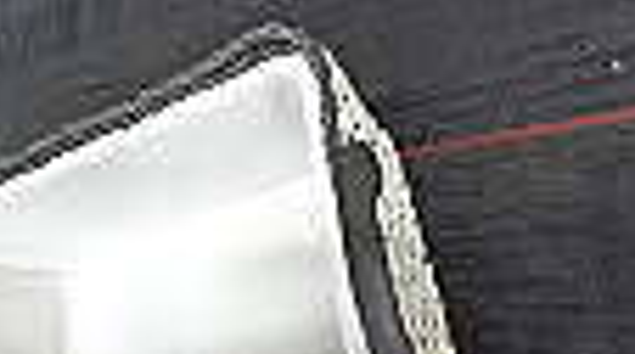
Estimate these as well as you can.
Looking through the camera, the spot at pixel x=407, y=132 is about 41.3 cm away.
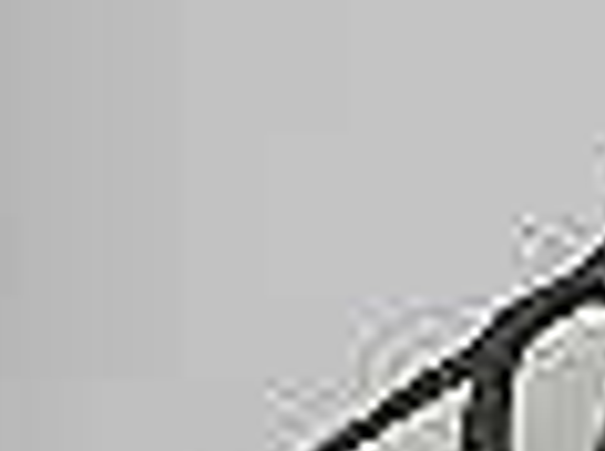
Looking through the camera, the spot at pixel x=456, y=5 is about 43.2 cm away.
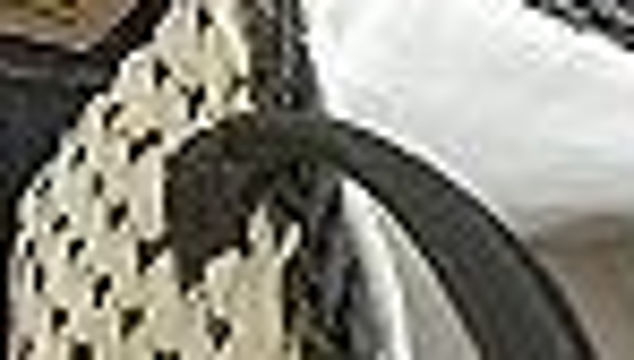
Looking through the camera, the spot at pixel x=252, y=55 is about 19.8 cm away.
